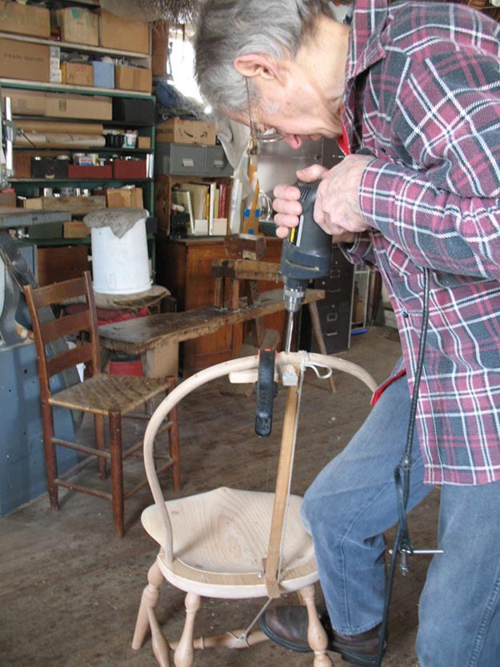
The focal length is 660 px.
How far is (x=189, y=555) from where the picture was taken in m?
1.34

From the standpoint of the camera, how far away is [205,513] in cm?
148

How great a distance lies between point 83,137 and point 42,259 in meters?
0.75

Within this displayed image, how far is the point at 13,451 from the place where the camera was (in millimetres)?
2326

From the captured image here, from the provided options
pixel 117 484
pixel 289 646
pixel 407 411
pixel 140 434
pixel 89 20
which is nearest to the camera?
pixel 407 411

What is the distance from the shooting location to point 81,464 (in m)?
2.51

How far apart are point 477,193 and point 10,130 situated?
7.43ft

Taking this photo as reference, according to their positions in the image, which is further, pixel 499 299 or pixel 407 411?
pixel 407 411

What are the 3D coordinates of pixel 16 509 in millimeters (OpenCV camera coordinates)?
(-842, 633, 2379)

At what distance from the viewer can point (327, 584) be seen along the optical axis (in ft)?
4.41

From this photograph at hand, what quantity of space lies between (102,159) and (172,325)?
1.55 m

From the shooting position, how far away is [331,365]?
4.00ft

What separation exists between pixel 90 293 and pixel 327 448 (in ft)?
4.11

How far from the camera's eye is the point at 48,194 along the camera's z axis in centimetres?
371

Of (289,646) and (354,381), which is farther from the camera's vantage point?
(354,381)

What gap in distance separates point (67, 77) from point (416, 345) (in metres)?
3.21

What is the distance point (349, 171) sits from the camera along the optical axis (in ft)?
3.15

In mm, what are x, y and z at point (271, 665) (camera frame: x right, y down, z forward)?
(55, 847, 1683)

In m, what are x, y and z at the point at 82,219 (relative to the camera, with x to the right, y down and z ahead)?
(-0.98, -0.67, 3.87)

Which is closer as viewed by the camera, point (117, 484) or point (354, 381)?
point (117, 484)

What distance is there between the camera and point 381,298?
5.21 meters

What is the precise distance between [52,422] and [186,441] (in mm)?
786

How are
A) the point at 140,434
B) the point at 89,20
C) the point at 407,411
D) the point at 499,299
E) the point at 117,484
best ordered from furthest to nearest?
the point at 89,20
the point at 140,434
the point at 117,484
the point at 407,411
the point at 499,299
